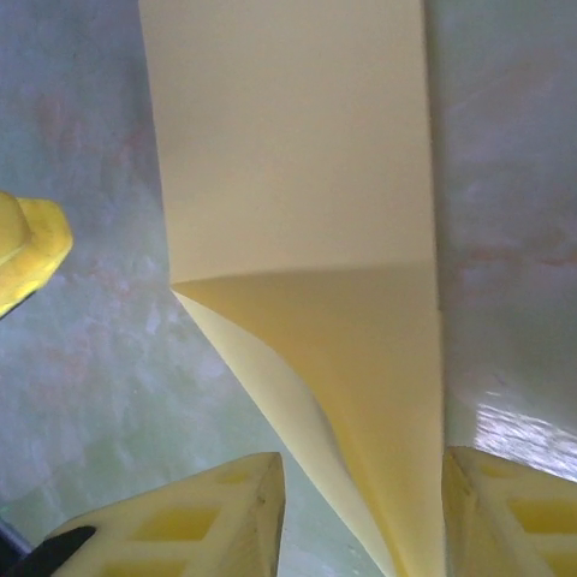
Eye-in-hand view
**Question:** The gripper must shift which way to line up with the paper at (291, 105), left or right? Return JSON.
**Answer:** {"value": "left"}

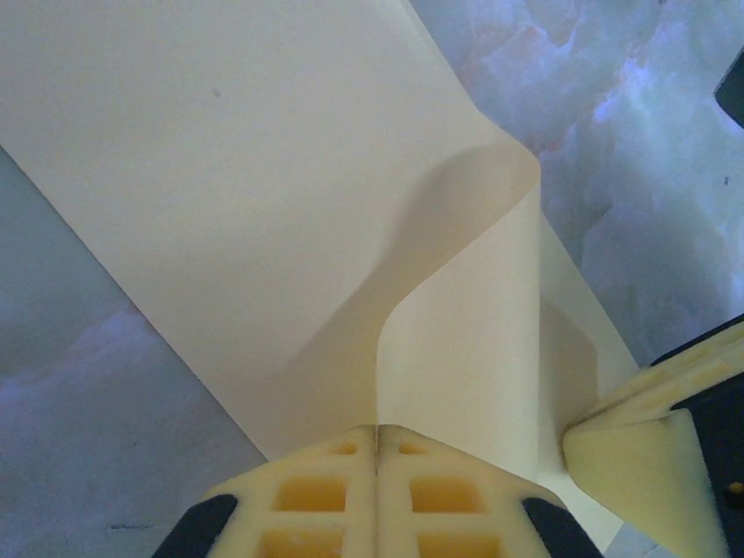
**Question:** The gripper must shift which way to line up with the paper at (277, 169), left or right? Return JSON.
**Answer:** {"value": "left"}

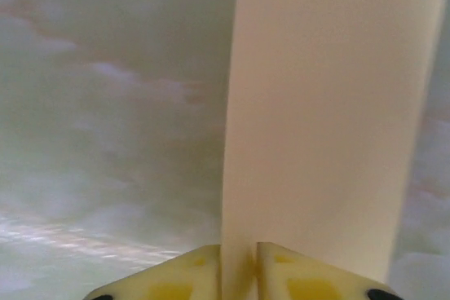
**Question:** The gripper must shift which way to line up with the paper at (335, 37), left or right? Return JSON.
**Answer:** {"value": "right"}

